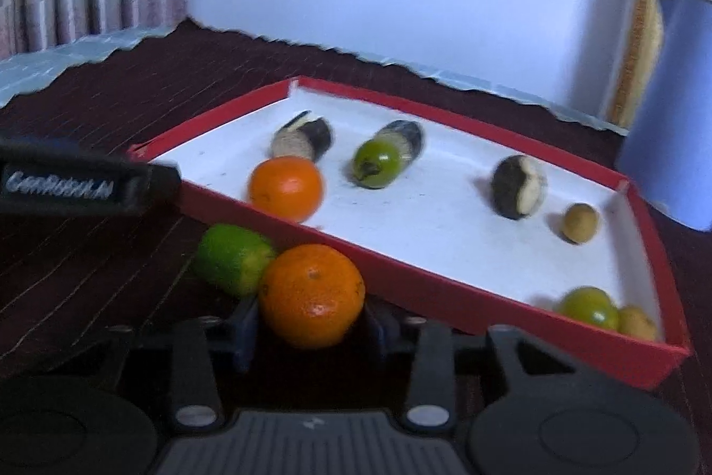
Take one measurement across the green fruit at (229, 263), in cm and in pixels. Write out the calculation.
Actual span ≈ 2.8 cm
Endpoints: (217, 286), (248, 229)
Apparent span = √((248 − 217)² + (286 − 229)²) = 65 px
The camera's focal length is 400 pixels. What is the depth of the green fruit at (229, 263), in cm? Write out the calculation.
Depth = focal length × actual span ÷ apparent span = 400 × 2.8 ÷ 65 = 17.2 cm
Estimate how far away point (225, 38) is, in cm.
66.0
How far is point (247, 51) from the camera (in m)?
0.57
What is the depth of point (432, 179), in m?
0.28
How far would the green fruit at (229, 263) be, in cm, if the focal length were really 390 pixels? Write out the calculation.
Depth = focal length × actual span ÷ apparent span = 390 × 2.8 ÷ 65 = 16.8 cm
